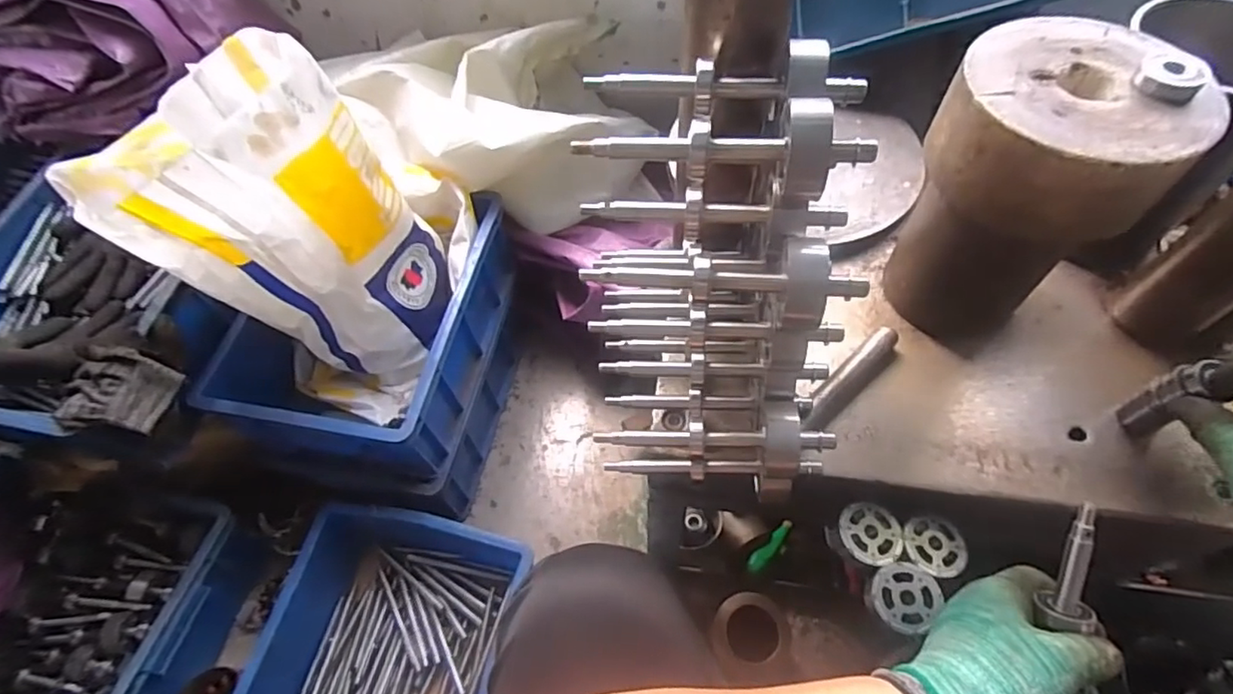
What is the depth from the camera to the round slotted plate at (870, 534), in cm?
48.5
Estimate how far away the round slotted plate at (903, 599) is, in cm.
45.9
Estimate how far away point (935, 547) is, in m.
0.48
